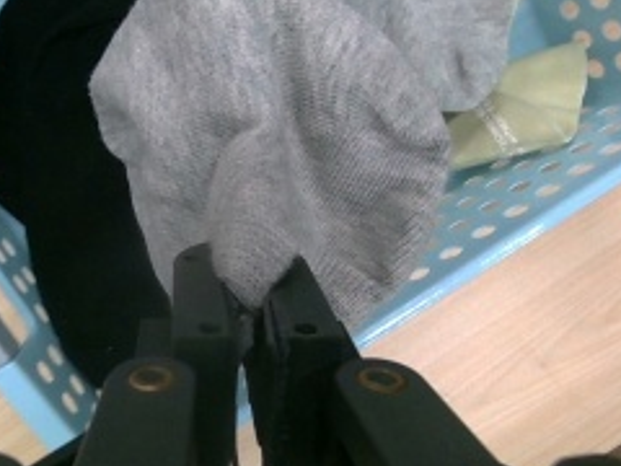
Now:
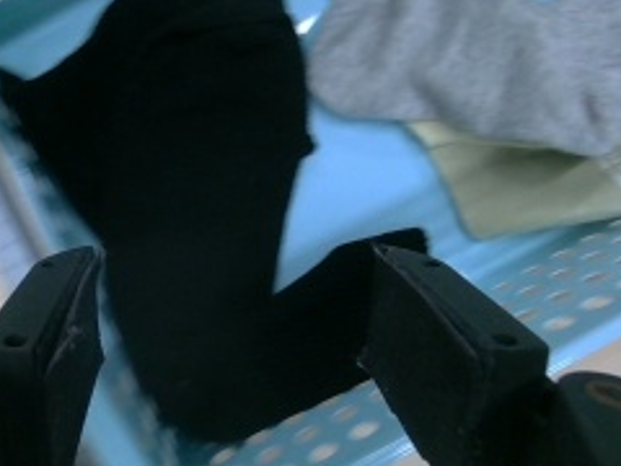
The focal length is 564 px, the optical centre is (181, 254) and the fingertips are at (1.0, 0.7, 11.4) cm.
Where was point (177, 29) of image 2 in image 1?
[69, 25]
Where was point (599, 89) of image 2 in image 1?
[467, 46]
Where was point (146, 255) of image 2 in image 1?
[65, 238]
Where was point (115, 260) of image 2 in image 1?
[37, 246]
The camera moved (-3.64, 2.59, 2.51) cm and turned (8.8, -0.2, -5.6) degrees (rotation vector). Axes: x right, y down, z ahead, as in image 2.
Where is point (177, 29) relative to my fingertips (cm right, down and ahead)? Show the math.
Same point in image 1: (69, 25)
Lens distortion: small
Without the rotation = (69, 25) rotated by (-8.8, 0.2, 5.6) degrees = (94, 112)
Shift in x = 94 - 177 = -83 px
Pixels from centre = 94 - 181 = -87 px
Depth = (focal length × move right - pixels from centre × move ahead) / shift = (564 × (-3.64) - (-87) × 2.51) / (-83) = (-2052.96 - (-218.37)) / (-83) = -1834.59 / (-83) = 22.1 cm
Right of the camera = (x - centre x) × depth / focal length = (177 - 181) × 22.1 / 564 = -0.2 cm
Down from the camera = (y - centre y) × depth / focal length = (29 - 254) × 22.1 / 564 = -8.8 cm
Offset = (right, down, depth) - fingertips = (-0.2, -8.8, 22.1) - (1.0, 0.7, 11.4) = (-1.2, -9.5, 10.7) cm
If I closed now, would that point be between the fingertips? no
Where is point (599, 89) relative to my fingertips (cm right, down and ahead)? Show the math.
Same point in image 1: (467, 46)
Lens distortion: small
Without the rotation = (467, 46) rotated by (-8.8, 0.2, 5.6) degrees = (472, 167)
Shift in x = 472 - 599 = -127 px
Pixels from centre = 472 - 181 = 291 px
Depth = (focal length × move right - pixels from centre × move ahead) / shift = (564 × (-3.64) - 291 × 2.51) / (-127) = (-2052.96 - 730.41) / (-127) = -2783.37 / (-127) = 21.9 cm
Right of the camera ≈ 16.4 cm
Down from the camera ≈ -6.5 cm
Offset = (right, down, depth) - fingertips = (16.4, -6.5, 21.9) - (1.0, 0.7, 11.4) = (15.4, -7.2, 10.5) cm
If I closed now, would that point be between the fingertips? no
